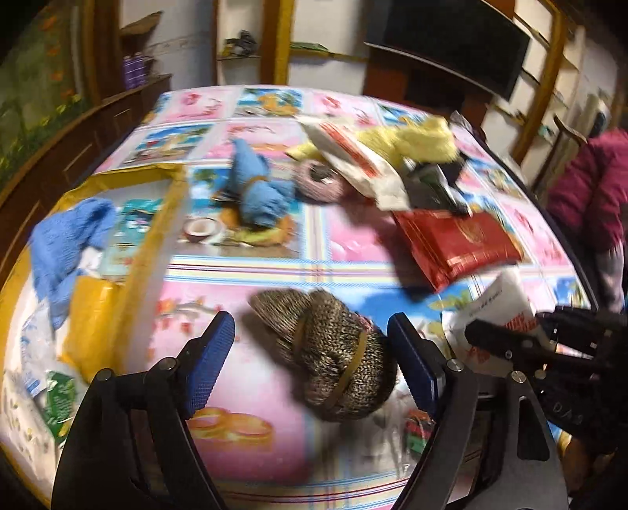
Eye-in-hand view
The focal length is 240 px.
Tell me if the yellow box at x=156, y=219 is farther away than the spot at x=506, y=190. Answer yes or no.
no
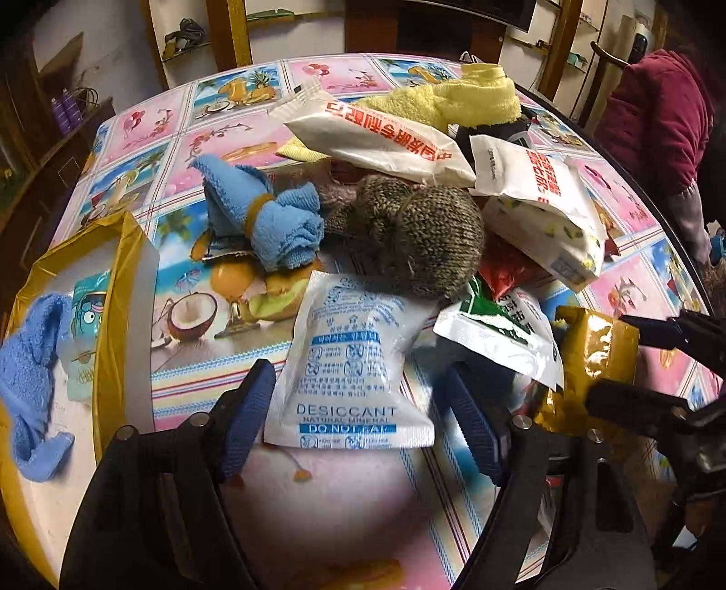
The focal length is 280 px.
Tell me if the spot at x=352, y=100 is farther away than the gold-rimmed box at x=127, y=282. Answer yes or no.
yes
